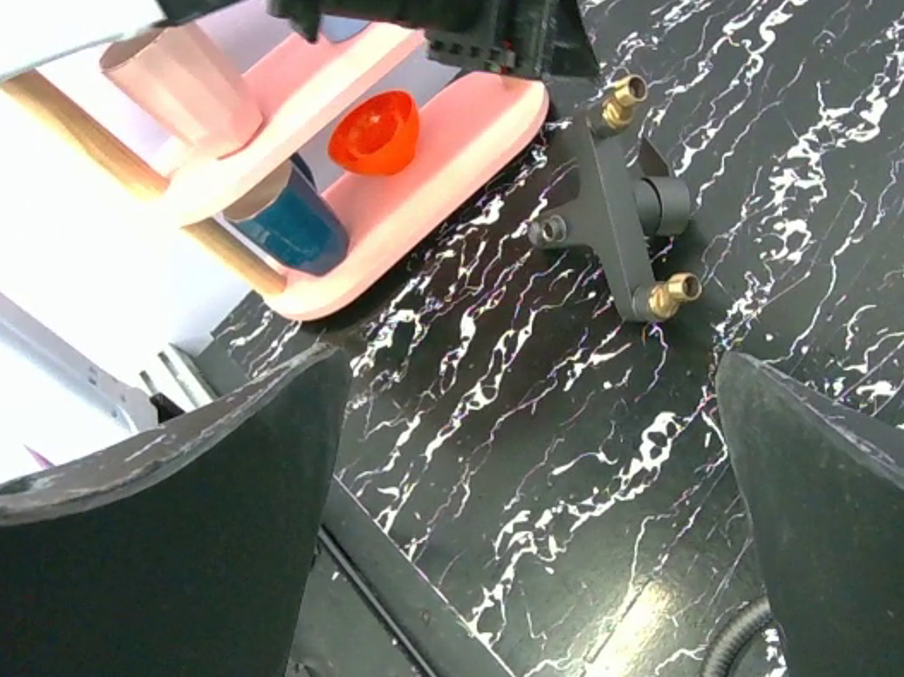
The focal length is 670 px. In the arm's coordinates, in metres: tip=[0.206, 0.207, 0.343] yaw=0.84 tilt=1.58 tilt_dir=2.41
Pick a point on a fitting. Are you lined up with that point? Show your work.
Fitting: at (618, 206)
Going straight down, the gripper lands at: (777, 652)
Gap right in the image ≈ -0.037 m
Gap up in the image ≈ 0.294 m
Image right, in the arm's axes = (cos(yaw), sin(yaw)) = (cos(0.84), sin(0.84)) = (0.667, 0.745)
Image up, in the arm's axes = (-sin(yaw), cos(yaw)) = (-0.745, 0.667)
Move = gap right × image right + gap up × image up = -0.037 × (0.667, 0.745) + 0.294 × (-0.745, 0.667) = (-0.244, 0.169) m
Goal = tip + move = (0.206, 0.207) + (-0.244, 0.169) = (-0.038, 0.376) m
Distance to move = √((-0.244)² + 0.169²) = 0.297 m
Lined up (within 0.02 m)? 0.297 ≥ 0.02, so no
